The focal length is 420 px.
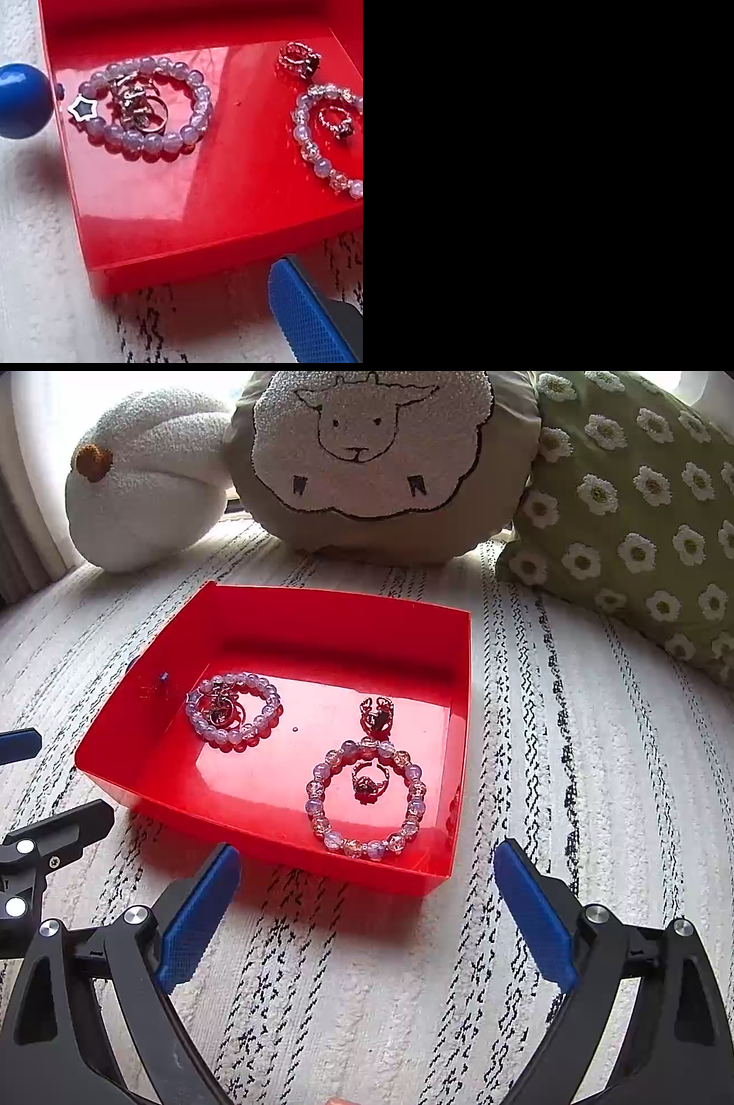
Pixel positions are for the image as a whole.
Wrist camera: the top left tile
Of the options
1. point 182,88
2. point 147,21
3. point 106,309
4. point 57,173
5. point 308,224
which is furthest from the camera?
point 147,21

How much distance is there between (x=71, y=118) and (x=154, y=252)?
0.081 metres

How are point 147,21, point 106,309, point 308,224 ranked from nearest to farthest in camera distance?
1. point 308,224
2. point 106,309
3. point 147,21

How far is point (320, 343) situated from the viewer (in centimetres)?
8.9

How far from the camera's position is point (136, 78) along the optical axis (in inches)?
8.77

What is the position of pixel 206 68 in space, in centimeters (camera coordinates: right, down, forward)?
(1.5, -6.5, 23.9)

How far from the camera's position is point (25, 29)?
9.38 inches

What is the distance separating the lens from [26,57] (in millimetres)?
228

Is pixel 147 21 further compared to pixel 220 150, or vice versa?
pixel 147 21

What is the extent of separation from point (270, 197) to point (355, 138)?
71mm

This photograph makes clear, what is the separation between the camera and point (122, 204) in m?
0.193

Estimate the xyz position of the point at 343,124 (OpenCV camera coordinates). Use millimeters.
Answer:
(93, -30, 226)

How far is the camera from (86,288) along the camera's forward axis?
176 millimetres

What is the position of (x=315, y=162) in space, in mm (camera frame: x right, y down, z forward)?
(71, -9, 214)

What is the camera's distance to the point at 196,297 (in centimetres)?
18.2

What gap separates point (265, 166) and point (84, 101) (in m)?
0.099

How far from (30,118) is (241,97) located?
0.119 m

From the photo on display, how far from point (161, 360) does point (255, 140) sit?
12.0cm

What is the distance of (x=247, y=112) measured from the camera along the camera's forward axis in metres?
0.230

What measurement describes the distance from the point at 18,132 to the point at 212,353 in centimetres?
12.8

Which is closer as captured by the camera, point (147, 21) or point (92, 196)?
point (92, 196)

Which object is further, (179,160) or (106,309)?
(179,160)

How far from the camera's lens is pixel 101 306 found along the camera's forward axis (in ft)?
0.570
